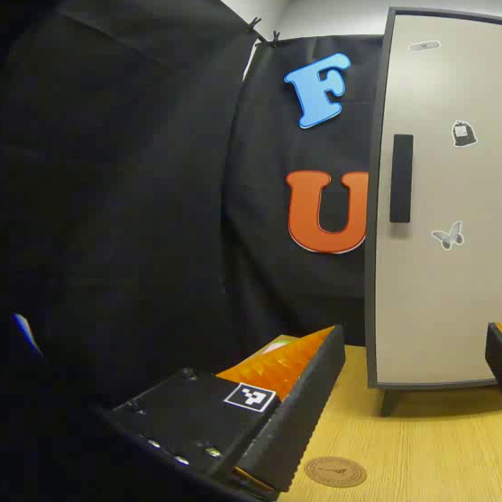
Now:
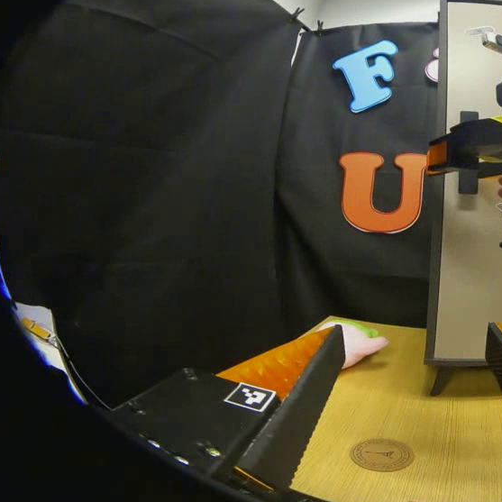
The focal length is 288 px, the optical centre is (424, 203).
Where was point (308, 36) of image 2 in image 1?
[263, 47]
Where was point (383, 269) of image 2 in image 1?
[330, 289]
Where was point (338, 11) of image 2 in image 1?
[297, 21]
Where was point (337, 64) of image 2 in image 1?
[289, 77]
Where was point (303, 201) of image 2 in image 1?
[250, 218]
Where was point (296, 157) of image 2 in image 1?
[243, 173]
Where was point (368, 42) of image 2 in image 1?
[321, 55]
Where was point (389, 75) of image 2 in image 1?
[340, 90]
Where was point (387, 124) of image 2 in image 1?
[336, 141]
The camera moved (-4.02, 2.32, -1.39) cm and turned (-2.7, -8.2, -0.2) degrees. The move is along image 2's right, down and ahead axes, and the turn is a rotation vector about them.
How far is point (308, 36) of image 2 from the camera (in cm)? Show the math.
Match in image 1: (263, 47)
Lens distortion: too large to triangulate
Depth by eye ≈ 95.9 cm
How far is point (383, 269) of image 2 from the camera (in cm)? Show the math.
Match in image 1: (330, 289)
Lens distortion: too large to triangulate
Depth by eye ≈ 89.7 cm
